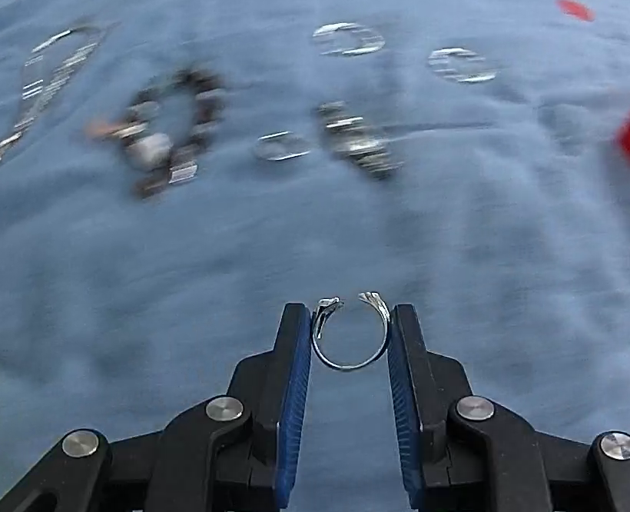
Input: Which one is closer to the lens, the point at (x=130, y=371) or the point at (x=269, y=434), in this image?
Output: The point at (x=269, y=434).
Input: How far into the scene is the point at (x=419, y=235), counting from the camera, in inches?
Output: 8.6 in.
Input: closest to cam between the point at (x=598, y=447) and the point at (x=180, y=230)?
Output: The point at (x=598, y=447).
